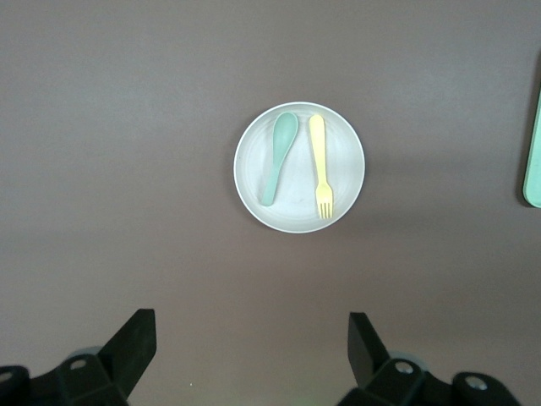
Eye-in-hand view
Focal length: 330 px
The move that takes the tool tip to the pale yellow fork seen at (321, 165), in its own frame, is 0.085 m to the right, 0.096 m up and 0.355 m forward.
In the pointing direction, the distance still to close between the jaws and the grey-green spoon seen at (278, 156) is 0.350 m.
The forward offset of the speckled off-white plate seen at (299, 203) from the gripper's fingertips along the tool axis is 0.370 m.
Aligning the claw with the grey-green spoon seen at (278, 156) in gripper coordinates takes 0.018 m to the right and 0.108 m up.
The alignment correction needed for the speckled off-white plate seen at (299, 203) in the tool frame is 0.052 m to the right and 0.035 m up.
